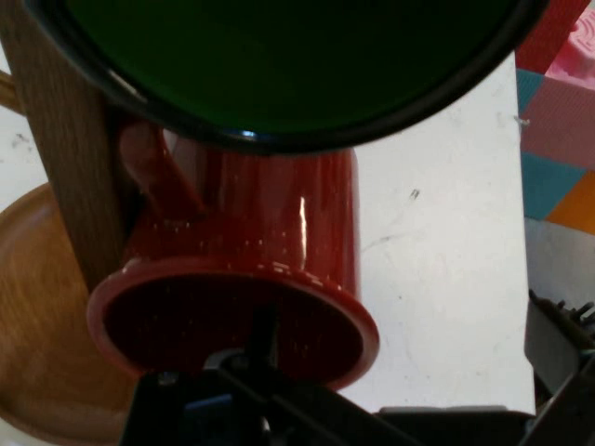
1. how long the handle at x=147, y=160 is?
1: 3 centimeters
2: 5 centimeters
1
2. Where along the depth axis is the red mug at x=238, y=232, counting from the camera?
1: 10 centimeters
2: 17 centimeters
2
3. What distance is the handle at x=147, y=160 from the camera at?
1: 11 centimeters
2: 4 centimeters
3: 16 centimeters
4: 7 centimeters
3
